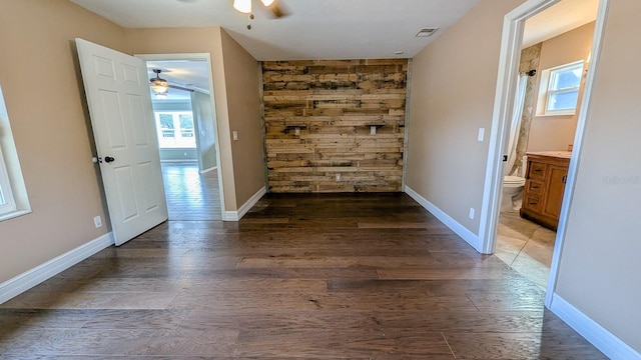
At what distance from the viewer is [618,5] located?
4.20ft

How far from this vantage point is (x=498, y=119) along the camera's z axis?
87.4 inches

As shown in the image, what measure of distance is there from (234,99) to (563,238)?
11.8 ft

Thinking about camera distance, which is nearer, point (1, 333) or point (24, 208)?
point (1, 333)

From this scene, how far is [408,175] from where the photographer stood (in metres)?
4.68

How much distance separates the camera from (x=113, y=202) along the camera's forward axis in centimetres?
263

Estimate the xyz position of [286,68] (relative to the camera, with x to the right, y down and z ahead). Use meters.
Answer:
(-0.61, -2.03, 4.49)

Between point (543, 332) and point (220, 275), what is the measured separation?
2308 mm

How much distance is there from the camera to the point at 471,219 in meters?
2.65

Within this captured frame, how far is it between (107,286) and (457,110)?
384cm

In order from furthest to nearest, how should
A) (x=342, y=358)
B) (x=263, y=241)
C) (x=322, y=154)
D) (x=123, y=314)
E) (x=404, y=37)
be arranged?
1. (x=322, y=154)
2. (x=404, y=37)
3. (x=263, y=241)
4. (x=123, y=314)
5. (x=342, y=358)

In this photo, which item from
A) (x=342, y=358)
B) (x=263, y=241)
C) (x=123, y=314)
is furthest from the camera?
(x=263, y=241)

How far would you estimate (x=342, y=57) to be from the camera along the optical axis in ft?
14.0

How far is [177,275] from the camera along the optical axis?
214 centimetres

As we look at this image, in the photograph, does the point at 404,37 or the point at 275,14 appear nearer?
the point at 275,14

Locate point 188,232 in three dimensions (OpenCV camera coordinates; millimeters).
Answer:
(-1618, 646, 3037)

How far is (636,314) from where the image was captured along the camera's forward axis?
122 cm

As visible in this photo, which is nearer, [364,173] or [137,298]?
[137,298]

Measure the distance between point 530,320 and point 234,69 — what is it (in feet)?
12.9

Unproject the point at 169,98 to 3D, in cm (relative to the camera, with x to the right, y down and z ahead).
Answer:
(-545, -295, 894)

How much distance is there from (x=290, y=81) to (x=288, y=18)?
1835mm

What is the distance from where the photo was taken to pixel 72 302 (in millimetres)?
1814

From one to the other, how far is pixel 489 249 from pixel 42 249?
403 centimetres
